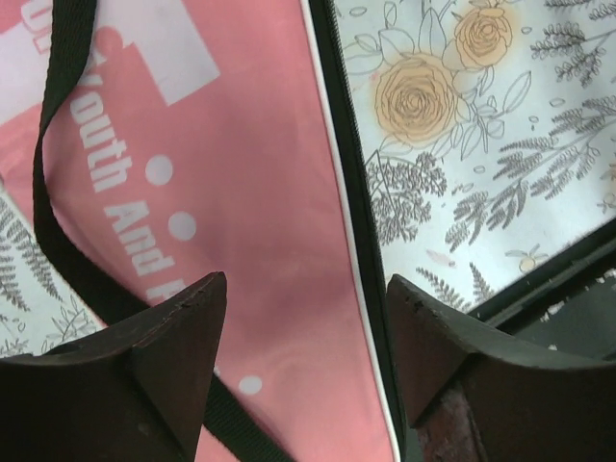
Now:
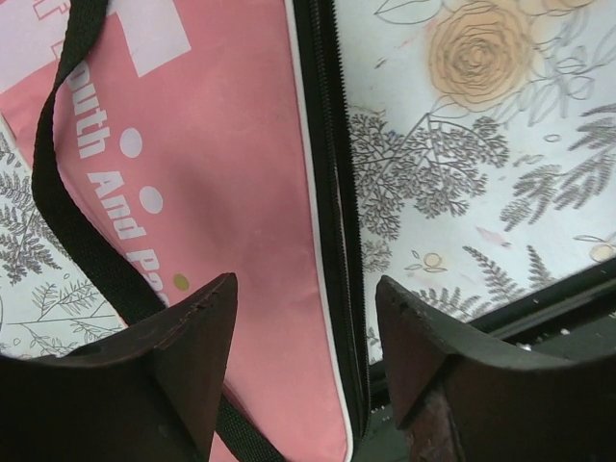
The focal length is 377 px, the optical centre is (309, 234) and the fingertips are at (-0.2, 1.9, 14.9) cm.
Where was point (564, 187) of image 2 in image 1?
[493, 210]
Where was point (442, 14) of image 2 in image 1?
[383, 67]
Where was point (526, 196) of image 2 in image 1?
[464, 220]
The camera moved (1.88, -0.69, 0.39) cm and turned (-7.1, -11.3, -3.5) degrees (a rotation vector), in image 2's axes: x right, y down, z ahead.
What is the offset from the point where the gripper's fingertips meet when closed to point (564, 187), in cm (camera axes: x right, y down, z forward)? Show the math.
In image 1: (493, 210)
Lens distortion: small
With the camera's turn undone = (493, 210) rotated by (7.1, 11.3, 3.5) degrees = (603, 172)
Shift in x = 603 − 564 = 39 px
Pixels from centre = 603 − 309 = 294 px
Depth = (focal length × move right − pixels from centre × move ahead) / shift = (377 × 1.88 − 294 × 0.39) / 39 = (708.76 − 114.66) / 39 = 594.1 / 39 = 15.2 cm
Right of the camera = (x − centre x) × depth / focal length = (564 − 309) × 15.2 / 377 = 10.3 cm
Down from the camera = (y − centre y) × depth / focal length = (187 − 234) × 15.2 / 377 = -1.9 cm
Offset = (right, down, depth) − fingertips = (10.3, -1.9, 15.2) − (-0.2, 1.9, 14.9) = (10.5, -3.8, 0.3) cm
Between the fingers? no
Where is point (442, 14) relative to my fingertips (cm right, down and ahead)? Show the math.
In image 1: (383, 67)
Lens distortion: small
With the camera's turn undone = (383, 67) rotated by (7.1, 11.3, 3.5) degrees = (486, 2)
Shift in x = 486 − 442 = 44 px
Pixels from centre = 486 − 309 = 177 px
Depth = (focal length × move right − pixels from centre × move ahead) / shift = (377 × 1.88 − 177 × 0.39) / 44 = (708.76 − 69.03) / 44 = 639.73 / 44 = 14.5 cm
Right of the camera ≈ 5.2 cm
Down from the camera ≈ -8.6 cm
Offset = (right, down, depth) − fingertips = (5.2, -8.6, 14.5) − (-0.2, 1.9, 14.9) = (5.4, -10.5, -0.4) cm
Between the fingers? no
